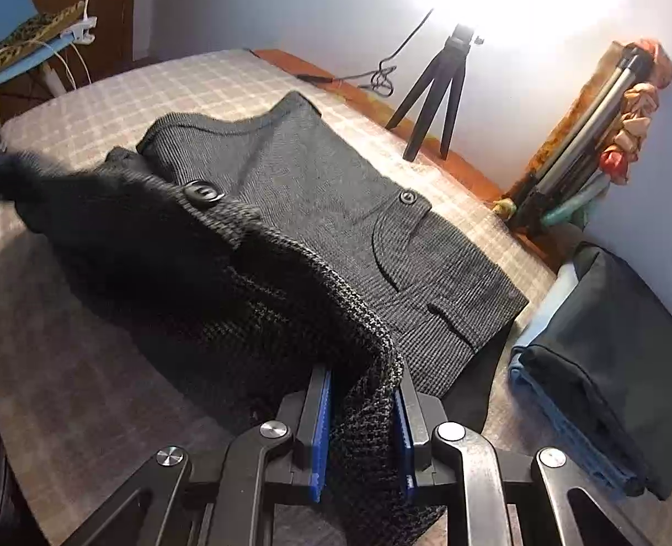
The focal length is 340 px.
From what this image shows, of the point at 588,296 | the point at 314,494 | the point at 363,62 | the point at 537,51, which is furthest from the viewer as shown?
the point at 363,62

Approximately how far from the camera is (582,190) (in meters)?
0.315

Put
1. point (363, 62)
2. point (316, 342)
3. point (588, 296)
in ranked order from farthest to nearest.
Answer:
point (363, 62) > point (588, 296) > point (316, 342)

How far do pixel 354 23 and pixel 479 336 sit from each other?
21.22 inches

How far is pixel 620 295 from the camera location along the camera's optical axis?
0.813ft

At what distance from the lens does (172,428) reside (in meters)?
0.175

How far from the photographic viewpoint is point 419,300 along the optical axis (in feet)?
0.877

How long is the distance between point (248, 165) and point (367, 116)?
10.59 inches

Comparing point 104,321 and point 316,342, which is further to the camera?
point 104,321

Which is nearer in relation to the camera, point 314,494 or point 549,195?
point 314,494

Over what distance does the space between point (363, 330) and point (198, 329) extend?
6.7 cm

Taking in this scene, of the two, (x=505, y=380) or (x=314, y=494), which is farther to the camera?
(x=505, y=380)

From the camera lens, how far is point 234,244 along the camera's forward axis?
0.323 feet

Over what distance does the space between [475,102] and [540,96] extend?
0.333ft

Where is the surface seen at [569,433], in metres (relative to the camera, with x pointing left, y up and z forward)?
(-0.204, -0.142, 0.224)

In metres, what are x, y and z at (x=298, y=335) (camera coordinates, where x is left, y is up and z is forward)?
(0.012, -0.020, 0.107)

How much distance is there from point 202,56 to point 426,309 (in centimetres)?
66.1

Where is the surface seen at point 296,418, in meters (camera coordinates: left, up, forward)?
(0.010, -0.037, 0.081)

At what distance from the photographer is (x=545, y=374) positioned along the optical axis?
22.4 cm

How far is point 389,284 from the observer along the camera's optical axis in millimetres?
274

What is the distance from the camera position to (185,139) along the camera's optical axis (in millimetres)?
296

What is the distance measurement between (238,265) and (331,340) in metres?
0.037

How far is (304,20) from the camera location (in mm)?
552
